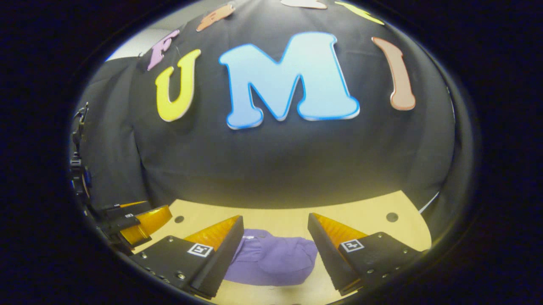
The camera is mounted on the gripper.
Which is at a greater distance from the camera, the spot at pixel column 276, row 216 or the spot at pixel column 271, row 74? the spot at pixel column 276, row 216
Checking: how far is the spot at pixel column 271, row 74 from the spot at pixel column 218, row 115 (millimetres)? approximately 213 mm
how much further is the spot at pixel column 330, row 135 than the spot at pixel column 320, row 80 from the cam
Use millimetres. approximately 68 mm
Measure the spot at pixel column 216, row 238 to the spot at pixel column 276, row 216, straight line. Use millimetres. approximately 435 mm
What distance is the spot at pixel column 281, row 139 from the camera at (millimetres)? approximately 375 mm
